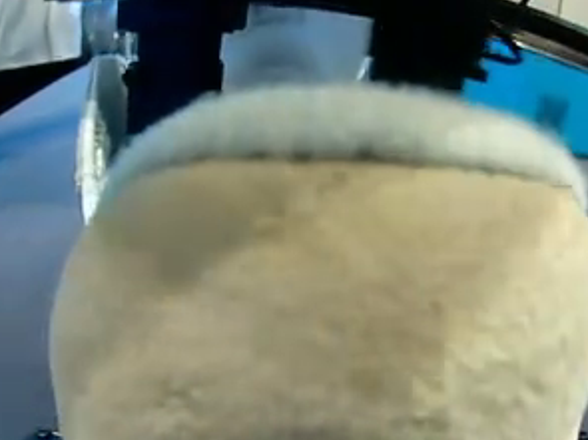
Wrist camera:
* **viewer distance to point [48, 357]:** 5.9 in.
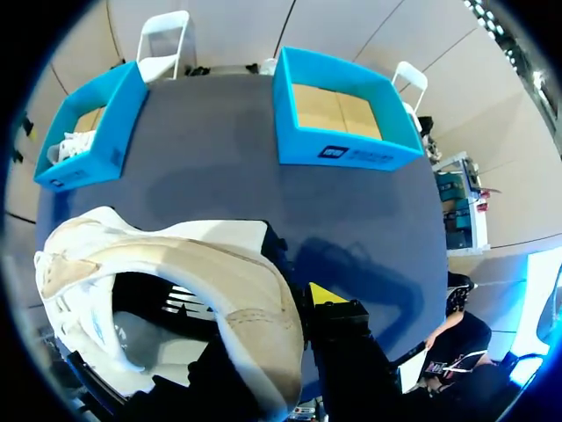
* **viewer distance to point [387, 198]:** 19.6 in.
